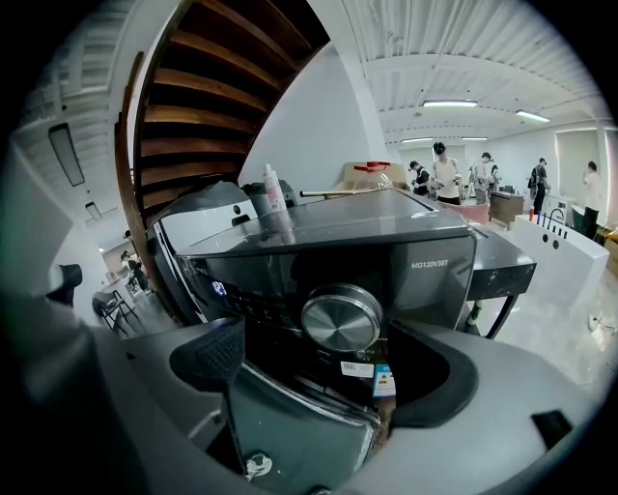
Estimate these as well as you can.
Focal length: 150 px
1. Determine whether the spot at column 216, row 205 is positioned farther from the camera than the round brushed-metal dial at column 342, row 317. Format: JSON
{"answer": true}
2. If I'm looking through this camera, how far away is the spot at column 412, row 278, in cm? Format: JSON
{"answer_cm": 9.1}
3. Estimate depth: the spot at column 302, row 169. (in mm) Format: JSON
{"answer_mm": 1495}
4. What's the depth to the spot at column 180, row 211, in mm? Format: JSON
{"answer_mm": 524}
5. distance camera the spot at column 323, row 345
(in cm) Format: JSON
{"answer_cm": 13.0}
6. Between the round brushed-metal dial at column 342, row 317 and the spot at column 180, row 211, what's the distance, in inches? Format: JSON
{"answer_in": 30.9}
